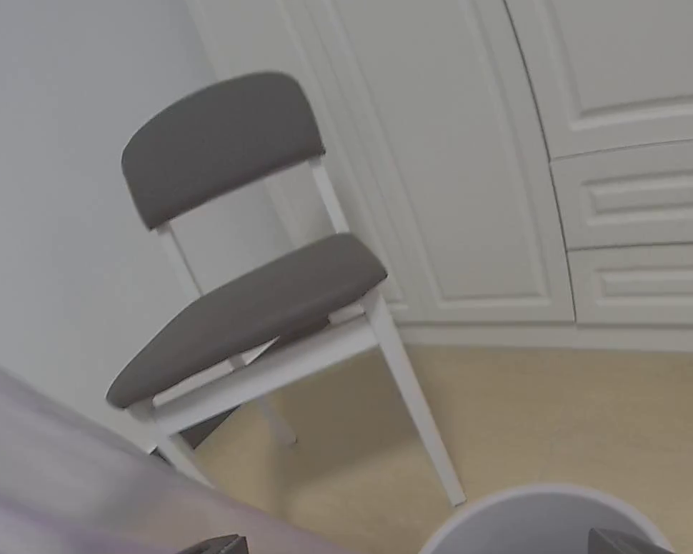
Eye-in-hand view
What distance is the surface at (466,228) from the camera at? ~80.4 centimetres
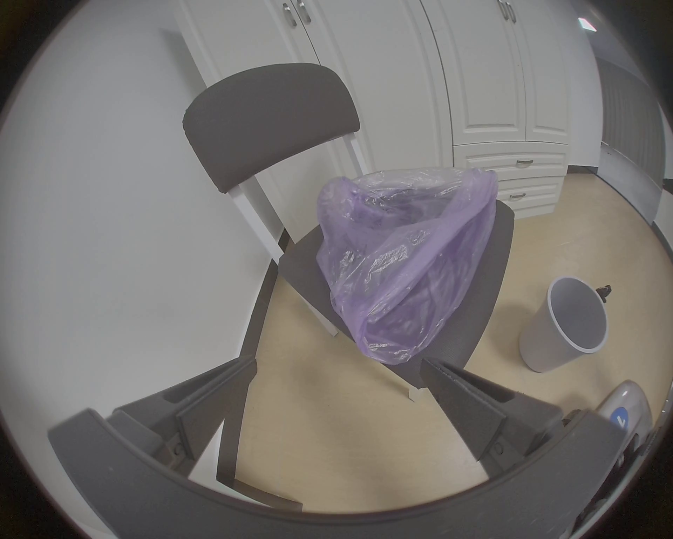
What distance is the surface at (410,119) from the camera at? ~49.6 centimetres
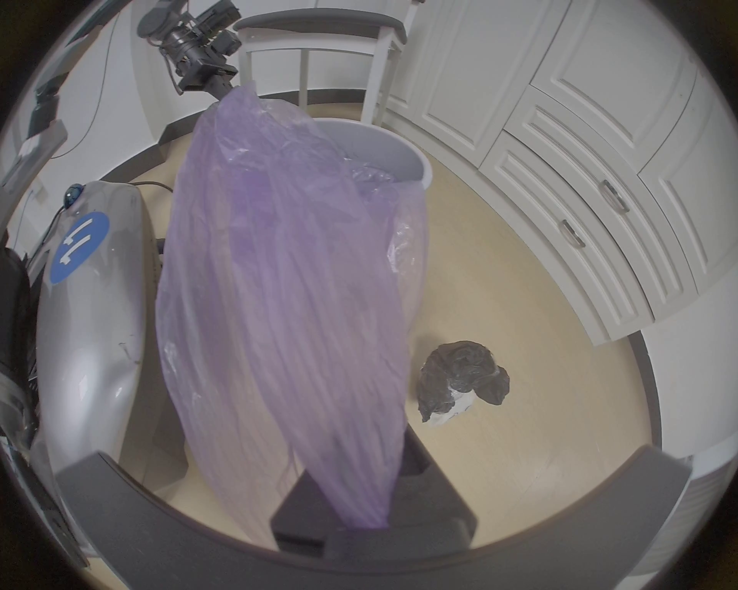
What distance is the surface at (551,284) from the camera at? ~54.5 centimetres
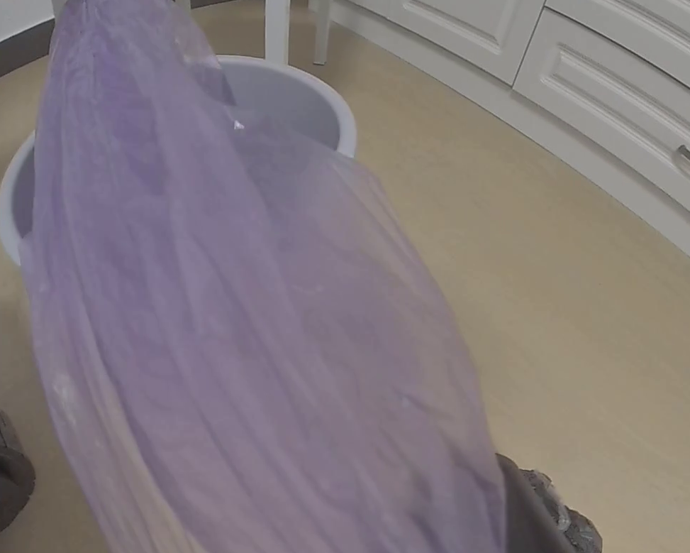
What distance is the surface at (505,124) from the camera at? ~70.6 centimetres
